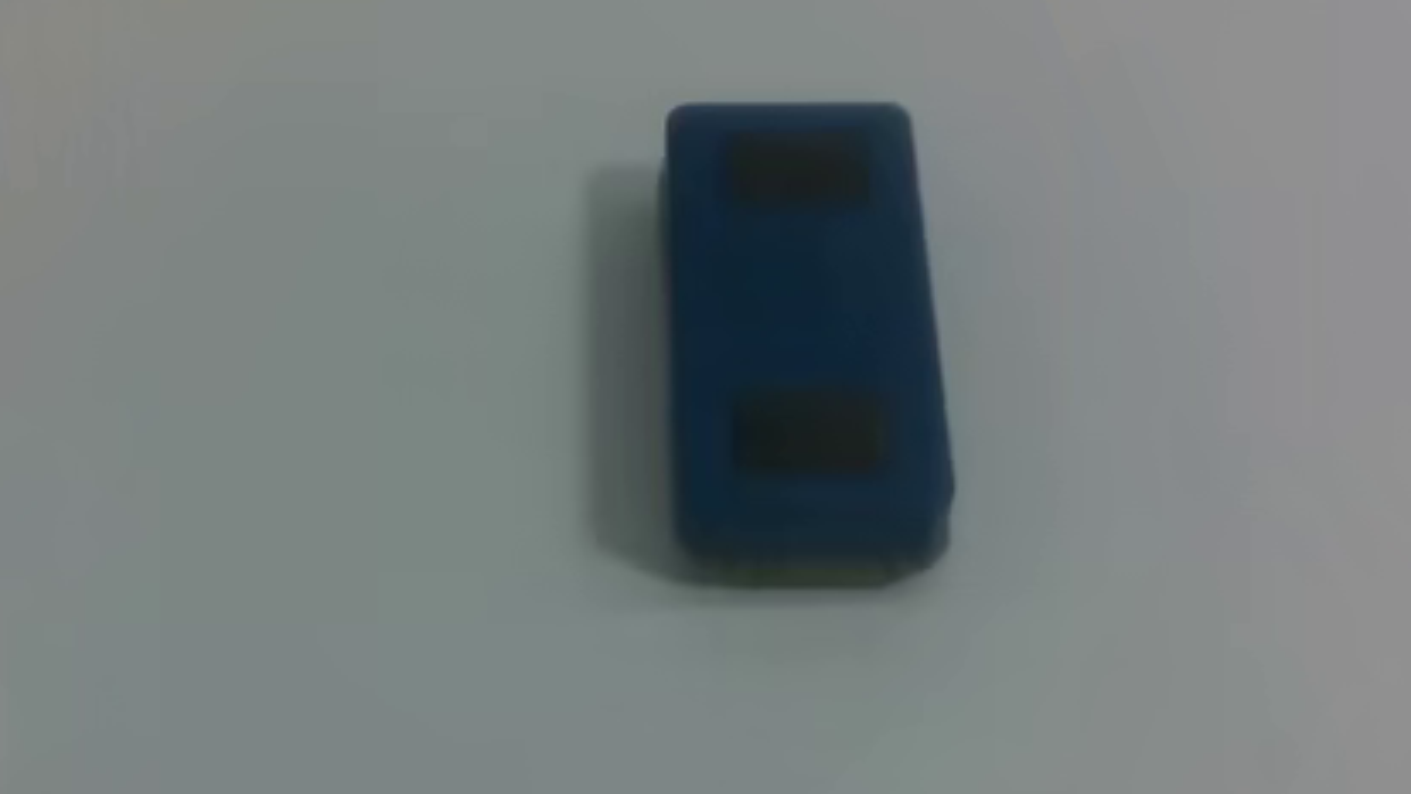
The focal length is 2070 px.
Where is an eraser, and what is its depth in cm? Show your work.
Location: (802, 342)
Opposite edges: (668, 349), (937, 338)
Apparent span = √((937 - 668)² + (349 - 338)²) = 269 px
True span ≈ 5.5 cm
Depth = focal length × true span / apparent span = 2070 × 5.5 / 269 = 42.3 cm
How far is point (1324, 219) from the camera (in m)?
0.450
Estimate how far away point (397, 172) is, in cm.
45.7
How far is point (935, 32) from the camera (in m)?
0.475
